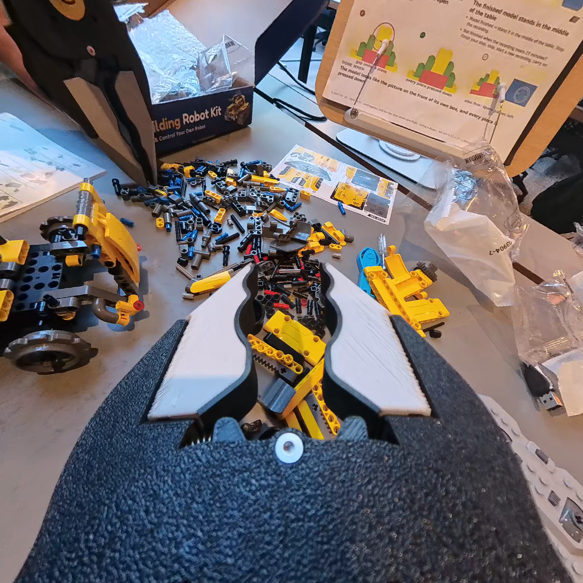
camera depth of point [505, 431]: 170 millimetres
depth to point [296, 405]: 180 millimetres
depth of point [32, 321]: 169 millimetres
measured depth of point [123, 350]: 191 millimetres
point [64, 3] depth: 182 millimetres
